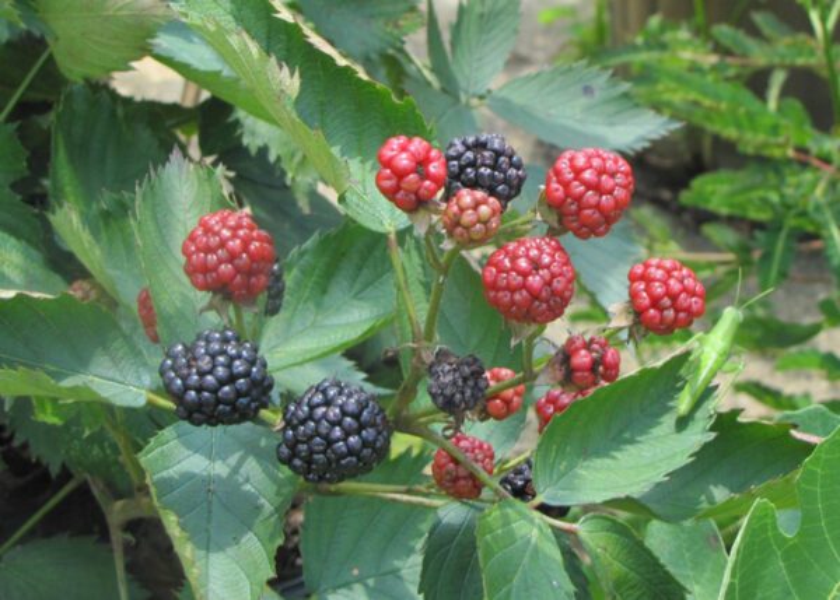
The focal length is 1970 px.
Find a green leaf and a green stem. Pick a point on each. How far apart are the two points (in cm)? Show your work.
Green leaf: pixel (101, 181), depth ≈ 50.2 cm
Green stem: pixel (403, 286), depth ≈ 41.7 cm
Difference across the image ≈ 8.2 cm
Depth difference = 50.2 - 41.7 = 8.5 cm
Total distance = sqrt(difference across the image^2 + depth difference^2) = sqrt(8.2^2 + 8.5^2) = 11.8 cm
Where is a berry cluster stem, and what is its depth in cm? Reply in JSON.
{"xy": [458, 458], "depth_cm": 41.0}
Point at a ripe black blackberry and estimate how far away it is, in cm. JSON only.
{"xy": [216, 379], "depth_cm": 39.9}
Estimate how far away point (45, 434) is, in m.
0.51
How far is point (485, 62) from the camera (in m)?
0.58
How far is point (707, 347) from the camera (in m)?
0.40
